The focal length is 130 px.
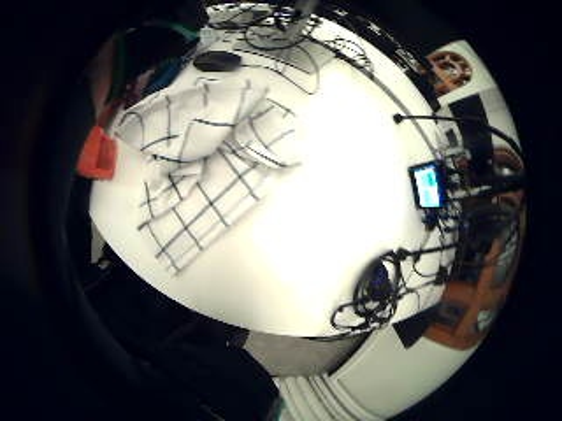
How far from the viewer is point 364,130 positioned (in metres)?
0.265

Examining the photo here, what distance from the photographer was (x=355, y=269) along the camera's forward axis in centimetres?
24.1

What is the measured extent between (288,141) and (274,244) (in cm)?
16.8

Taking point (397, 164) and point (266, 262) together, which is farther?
point (397, 164)

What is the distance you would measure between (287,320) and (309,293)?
71 mm

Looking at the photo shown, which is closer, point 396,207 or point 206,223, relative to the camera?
point 206,223

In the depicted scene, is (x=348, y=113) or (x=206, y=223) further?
(x=348, y=113)

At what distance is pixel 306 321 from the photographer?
0.213 metres

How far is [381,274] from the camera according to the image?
219 millimetres

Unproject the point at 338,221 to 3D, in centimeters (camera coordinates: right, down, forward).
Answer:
(9.4, 3.6, 23.4)

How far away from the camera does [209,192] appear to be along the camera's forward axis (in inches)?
7.40

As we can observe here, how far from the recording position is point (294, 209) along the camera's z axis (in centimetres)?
21.7

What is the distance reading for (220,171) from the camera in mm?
191

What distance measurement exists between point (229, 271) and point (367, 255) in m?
0.270

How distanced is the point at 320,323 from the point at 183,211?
341mm

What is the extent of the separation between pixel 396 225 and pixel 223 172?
39.2cm

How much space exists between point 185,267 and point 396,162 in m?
0.517

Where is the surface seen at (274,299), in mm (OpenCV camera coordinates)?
(-19, 168, 202)

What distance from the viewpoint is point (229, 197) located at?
0.194 metres

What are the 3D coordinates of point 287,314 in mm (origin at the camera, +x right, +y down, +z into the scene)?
(3, 209, 204)

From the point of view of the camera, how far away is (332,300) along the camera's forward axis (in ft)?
0.744
